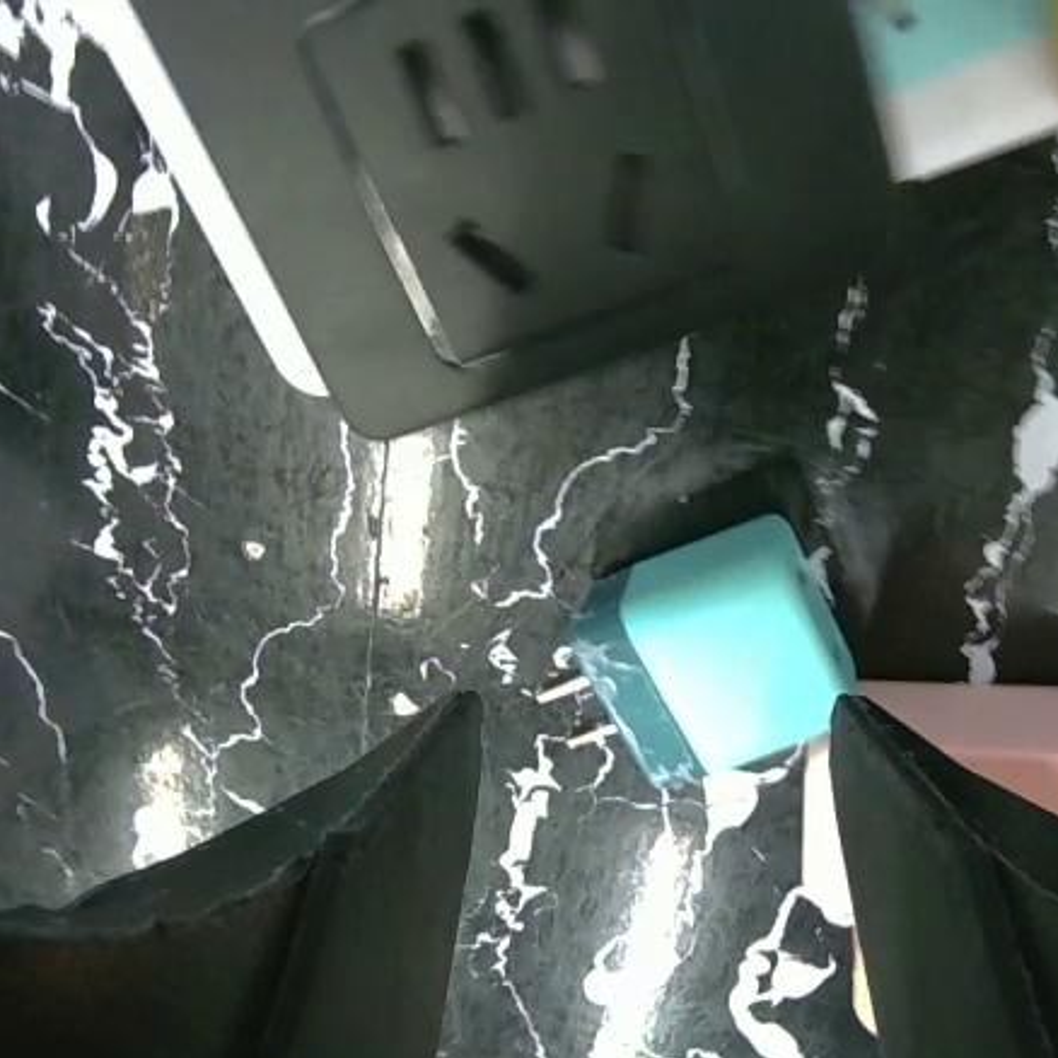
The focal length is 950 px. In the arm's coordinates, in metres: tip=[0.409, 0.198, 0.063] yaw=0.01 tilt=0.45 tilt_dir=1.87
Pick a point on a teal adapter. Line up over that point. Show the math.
Teal adapter: pixel (711, 650)
Spot straight below the gripper: (674, 633)
Gap right in the image ≈ 0.007 m
Gap up in the image ≈ -0.003 m
Image right, in the arm's axes = (cos(yaw), sin(yaw)) = (cos(0.01), sin(0.01)) = (1.000, 0.010)
Image up, in the arm's axes = (-sin(yaw), cos(yaw)) = (-0.010, 1.000)
Move = gap right × image right + gap up × image up = 0.007 × (1.000, 0.010) + (-0.003) × (-0.010, 1.000) = (0.007, -0.003) m
Goal = tip + move = (0.409, 0.198) + (0.007, -0.003) = (0.416, 0.195) m
Length of the move = √(0.007² + (-0.003)²) = 0.008 m
Lined up before the move (within 0.02 m)? 0.008 < 0.02, so yes
